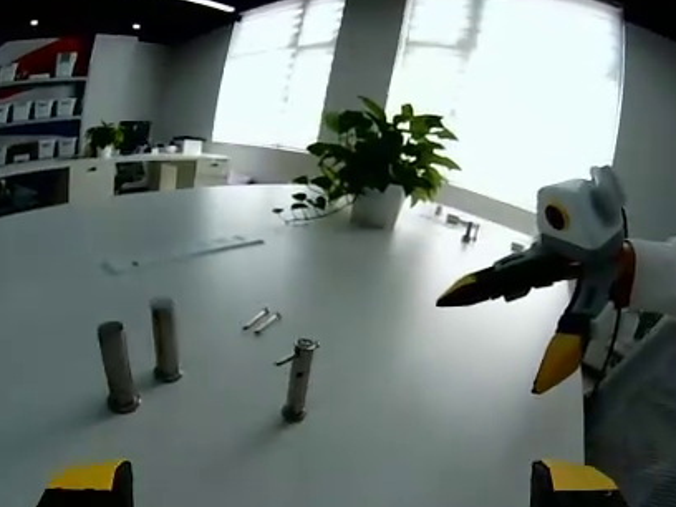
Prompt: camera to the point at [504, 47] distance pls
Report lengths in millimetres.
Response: The depth is 2023 mm.

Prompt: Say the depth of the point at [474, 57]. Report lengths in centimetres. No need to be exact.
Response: That's 217 cm.

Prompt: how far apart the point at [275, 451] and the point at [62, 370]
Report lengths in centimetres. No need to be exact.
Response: About 20 cm.

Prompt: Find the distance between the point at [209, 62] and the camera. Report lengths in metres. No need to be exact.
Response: Somewhere near 3.94 m.

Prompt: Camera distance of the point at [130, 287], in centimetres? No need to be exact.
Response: Approximately 38 cm.

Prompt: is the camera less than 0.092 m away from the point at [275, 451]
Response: Nope.

